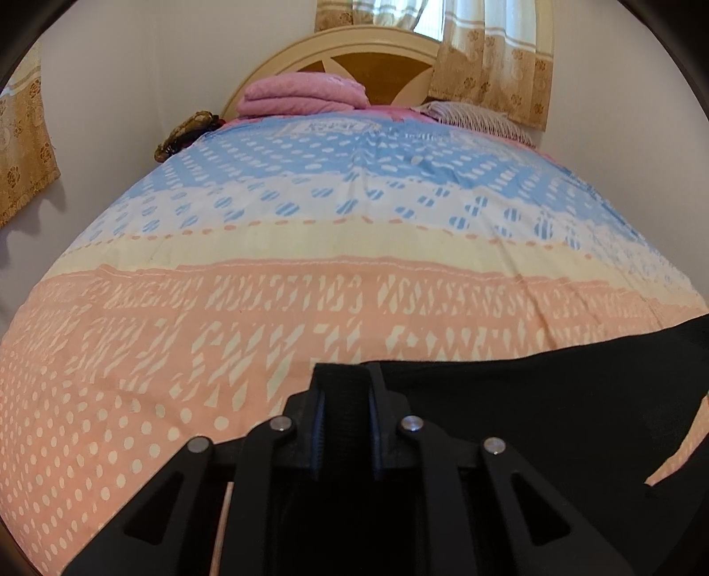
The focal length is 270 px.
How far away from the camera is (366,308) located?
0.209 m

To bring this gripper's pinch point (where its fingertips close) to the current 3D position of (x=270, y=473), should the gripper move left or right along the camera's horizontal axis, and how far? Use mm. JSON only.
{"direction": "left", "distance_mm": 18}

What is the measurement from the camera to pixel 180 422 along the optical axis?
13.7cm

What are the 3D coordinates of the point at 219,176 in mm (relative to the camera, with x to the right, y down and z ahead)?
(-231, -230, 417)

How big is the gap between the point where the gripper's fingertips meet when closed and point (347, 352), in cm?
5.1

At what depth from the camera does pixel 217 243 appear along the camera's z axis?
267 millimetres

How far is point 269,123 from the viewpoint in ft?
2.595

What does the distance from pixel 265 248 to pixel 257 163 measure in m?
0.303

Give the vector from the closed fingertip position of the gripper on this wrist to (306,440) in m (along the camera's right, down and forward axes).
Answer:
(-0.011, 0.005, -0.060)

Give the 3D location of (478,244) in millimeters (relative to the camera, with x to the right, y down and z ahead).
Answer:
(152, -67, 280)

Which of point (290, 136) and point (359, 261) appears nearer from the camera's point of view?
point (359, 261)

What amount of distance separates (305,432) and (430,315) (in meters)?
0.157

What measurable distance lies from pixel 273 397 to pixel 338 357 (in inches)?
2.00

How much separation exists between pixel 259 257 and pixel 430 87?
1547mm

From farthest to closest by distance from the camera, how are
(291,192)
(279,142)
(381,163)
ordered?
(279,142) > (381,163) > (291,192)

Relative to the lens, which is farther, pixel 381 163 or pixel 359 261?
pixel 381 163

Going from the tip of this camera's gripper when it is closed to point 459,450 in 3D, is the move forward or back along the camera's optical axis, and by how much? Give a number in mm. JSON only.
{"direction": "back", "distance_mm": 67}

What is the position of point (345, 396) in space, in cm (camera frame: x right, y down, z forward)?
(0.0, 3.8, 10.7)

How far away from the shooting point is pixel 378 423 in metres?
0.077

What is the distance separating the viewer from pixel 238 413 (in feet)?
0.482

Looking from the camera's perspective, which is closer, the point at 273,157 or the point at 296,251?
the point at 296,251

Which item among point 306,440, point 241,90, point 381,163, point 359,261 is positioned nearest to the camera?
point 306,440

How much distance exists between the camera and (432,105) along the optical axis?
3.473 feet

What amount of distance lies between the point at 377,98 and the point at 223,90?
0.942 m

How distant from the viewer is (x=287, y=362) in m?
0.175

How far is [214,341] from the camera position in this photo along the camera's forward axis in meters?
0.182

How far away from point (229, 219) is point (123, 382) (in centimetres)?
22.6
